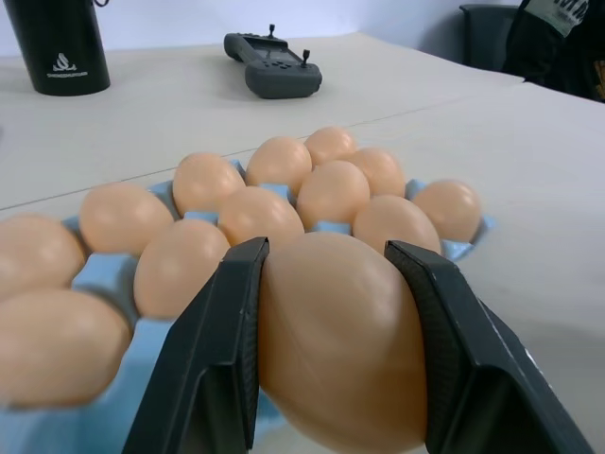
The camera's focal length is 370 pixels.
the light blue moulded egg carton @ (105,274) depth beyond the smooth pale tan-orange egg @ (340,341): 83 millimeters
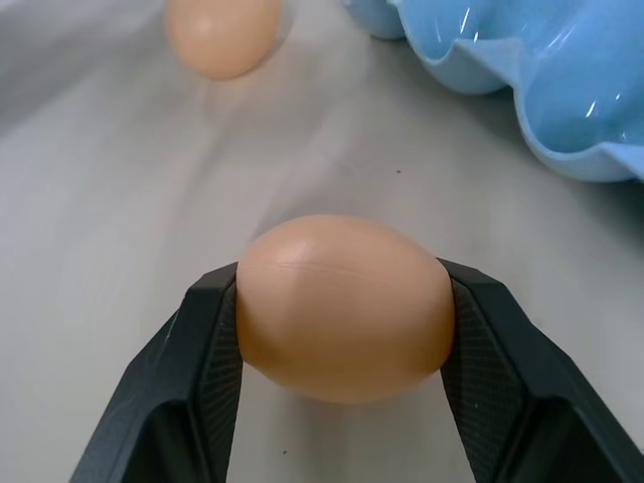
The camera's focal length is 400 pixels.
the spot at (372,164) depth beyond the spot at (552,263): 29 millimeters
